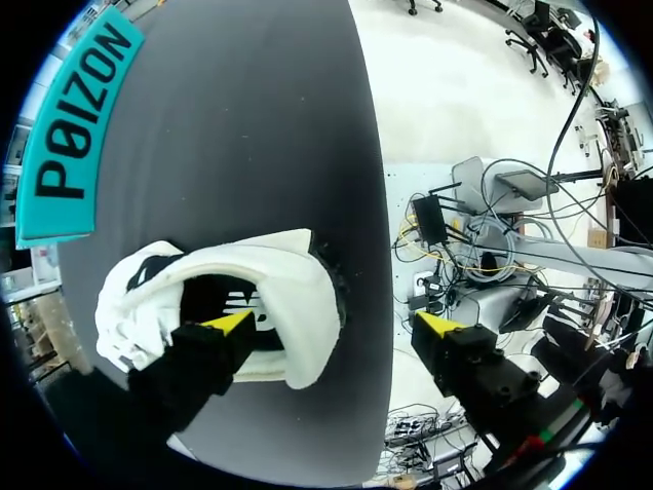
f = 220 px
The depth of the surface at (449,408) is 106 cm.
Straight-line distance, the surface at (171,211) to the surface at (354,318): 21 cm.
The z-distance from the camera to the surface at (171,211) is 18 cm.
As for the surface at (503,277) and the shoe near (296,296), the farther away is the surface at (503,277).
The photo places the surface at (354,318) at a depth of 19 cm.
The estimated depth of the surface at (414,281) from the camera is 85 cm.
